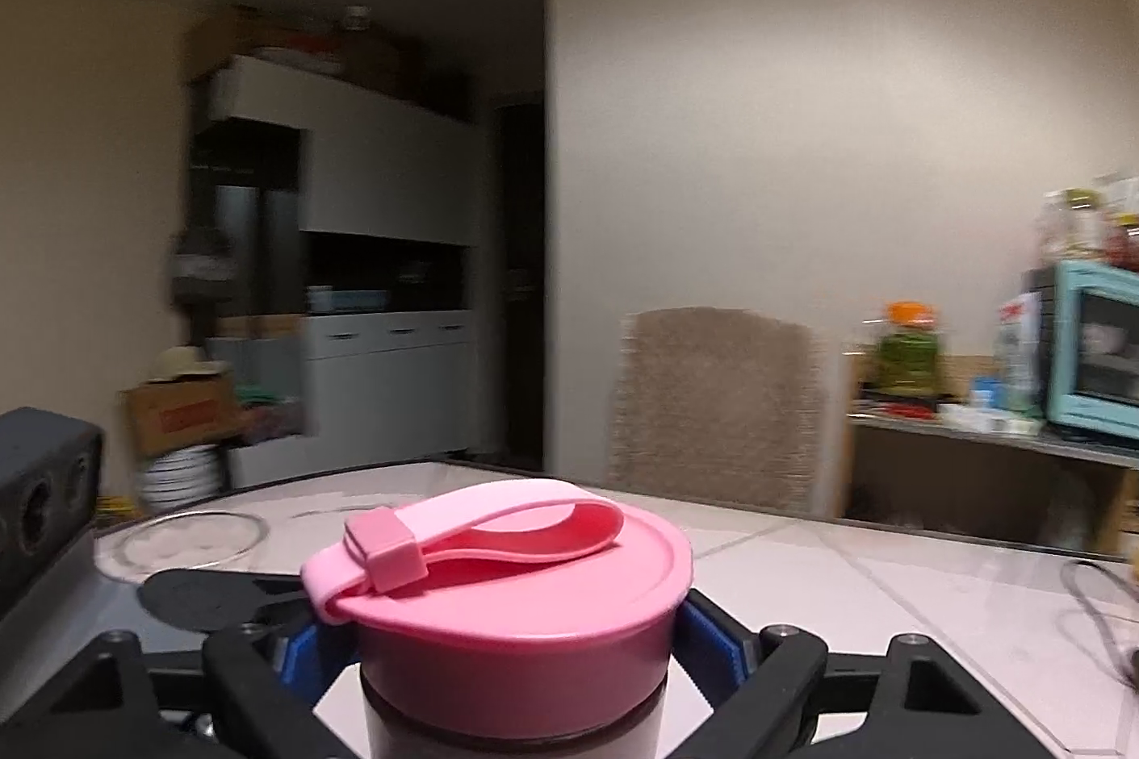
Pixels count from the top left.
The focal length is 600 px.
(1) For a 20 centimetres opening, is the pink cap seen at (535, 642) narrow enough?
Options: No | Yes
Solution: Yes
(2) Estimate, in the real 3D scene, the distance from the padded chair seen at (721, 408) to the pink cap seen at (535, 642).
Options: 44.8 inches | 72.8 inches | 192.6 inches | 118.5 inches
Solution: 44.8 inches
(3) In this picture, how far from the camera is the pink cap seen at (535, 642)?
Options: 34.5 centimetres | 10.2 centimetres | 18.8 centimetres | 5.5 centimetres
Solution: 10.2 centimetres
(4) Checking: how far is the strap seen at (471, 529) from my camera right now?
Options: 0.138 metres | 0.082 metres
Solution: 0.138 metres
